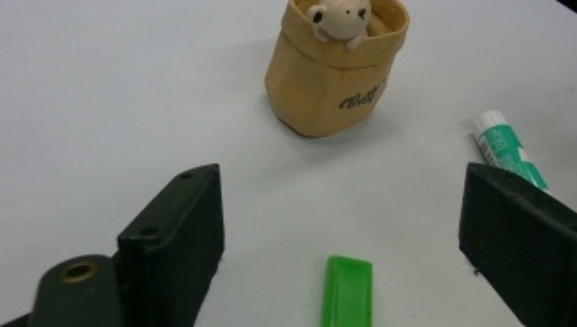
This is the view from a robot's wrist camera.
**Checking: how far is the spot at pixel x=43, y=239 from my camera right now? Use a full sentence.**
From where the picture was taken, the spot at pixel x=43, y=239 is about 194 mm away.

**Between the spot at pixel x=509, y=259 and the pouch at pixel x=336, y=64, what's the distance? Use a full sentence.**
The direct distance between the spot at pixel x=509, y=259 and the pouch at pixel x=336, y=64 works out to 157 mm.

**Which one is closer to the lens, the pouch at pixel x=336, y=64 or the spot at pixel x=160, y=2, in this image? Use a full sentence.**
In the depth comparison of the pouch at pixel x=336, y=64 and the spot at pixel x=160, y=2, the closer one is the pouch at pixel x=336, y=64.

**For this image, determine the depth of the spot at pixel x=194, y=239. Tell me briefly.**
The depth of the spot at pixel x=194, y=239 is 80 mm.

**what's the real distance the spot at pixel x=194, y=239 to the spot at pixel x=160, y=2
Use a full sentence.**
As the crow flies, the spot at pixel x=194, y=239 to the spot at pixel x=160, y=2 is 313 mm.

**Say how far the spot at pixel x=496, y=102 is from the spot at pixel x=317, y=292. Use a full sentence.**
The distance of the spot at pixel x=496, y=102 from the spot at pixel x=317, y=292 is about 238 mm.

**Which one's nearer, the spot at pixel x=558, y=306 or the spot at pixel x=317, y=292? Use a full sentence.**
Of the spot at pixel x=558, y=306 and the spot at pixel x=317, y=292, nearest the camera position is the spot at pixel x=558, y=306.

